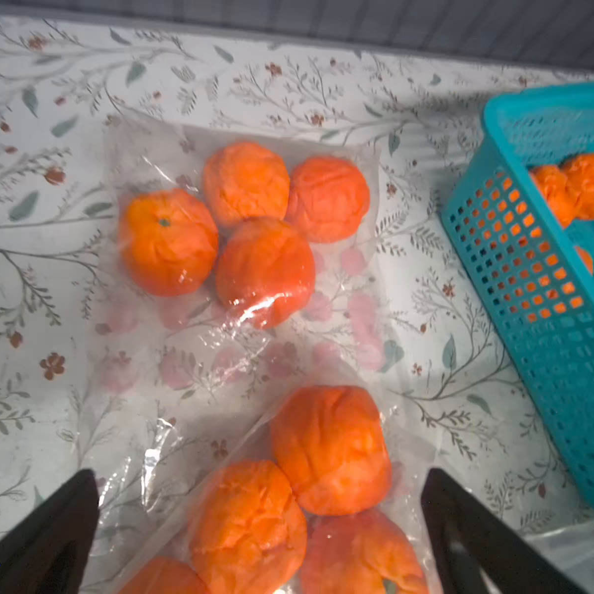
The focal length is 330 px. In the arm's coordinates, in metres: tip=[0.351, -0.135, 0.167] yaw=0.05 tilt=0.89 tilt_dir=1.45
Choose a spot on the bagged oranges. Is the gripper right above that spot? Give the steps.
Bagged oranges: at (328, 447)
Going straight down, the gripper lands at: (220, 465)
Offset right in the picture ≈ 0.053 m
Offset up in the picture ≈ 0.008 m
Picture right, in the arm's axes = (cos(yaw), sin(yaw)) = (cos(0.05), sin(0.05)) = (0.999, 0.050)
Picture up, in the arm's axes = (-sin(yaw), cos(yaw)) = (-0.050, 0.999)
Move = offset right · picture right + offset up · picture up = 0.053 · (0.999, 0.050) + 0.008 · (-0.050, 0.999) = (0.053, 0.011) m
Target = tip + move = (0.351, -0.135) + (0.053, 0.011) = (0.404, -0.124) m
Length of the move = √(0.053² + 0.011²) = 0.054 m
Lined up (within 0.02 m)? 0.054 ≥ 0.02, so no
